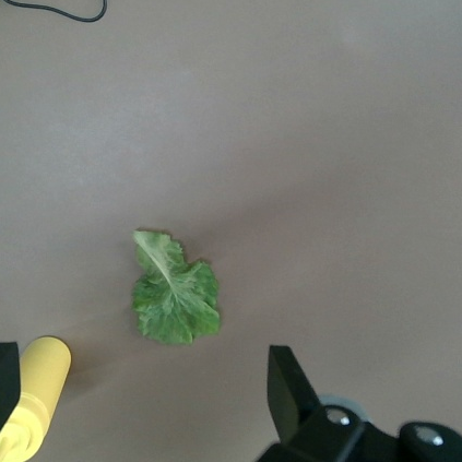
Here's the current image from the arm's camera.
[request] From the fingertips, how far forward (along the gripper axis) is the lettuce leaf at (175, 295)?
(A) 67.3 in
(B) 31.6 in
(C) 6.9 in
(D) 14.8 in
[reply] (D) 14.8 in
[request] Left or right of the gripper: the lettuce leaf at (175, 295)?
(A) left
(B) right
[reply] (B) right
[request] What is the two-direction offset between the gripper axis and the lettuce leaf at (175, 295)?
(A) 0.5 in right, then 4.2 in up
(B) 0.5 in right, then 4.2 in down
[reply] (B) 0.5 in right, then 4.2 in down
